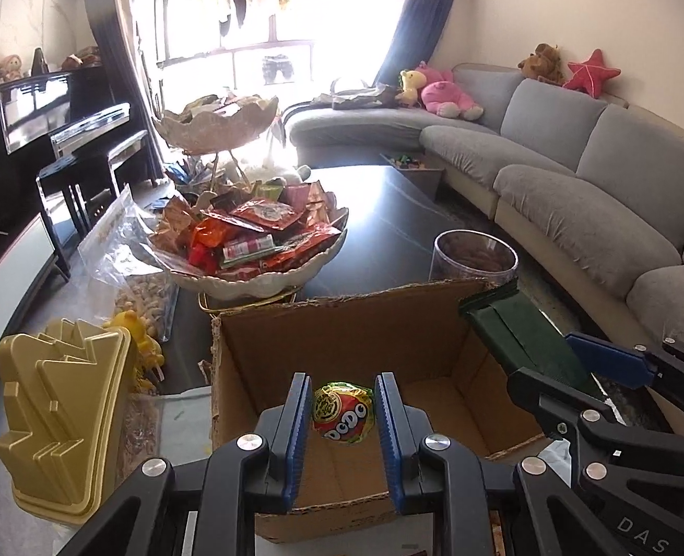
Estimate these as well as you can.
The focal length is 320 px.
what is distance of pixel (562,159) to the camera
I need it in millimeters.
1317 millimeters.
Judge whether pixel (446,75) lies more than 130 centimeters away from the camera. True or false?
True.
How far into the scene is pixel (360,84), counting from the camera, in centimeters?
305.9 centimeters.
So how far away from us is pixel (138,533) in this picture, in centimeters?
3.7 centimeters.
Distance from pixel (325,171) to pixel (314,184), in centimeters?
43.0 centimeters.
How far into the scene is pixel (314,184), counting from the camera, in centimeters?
51.5 centimeters.
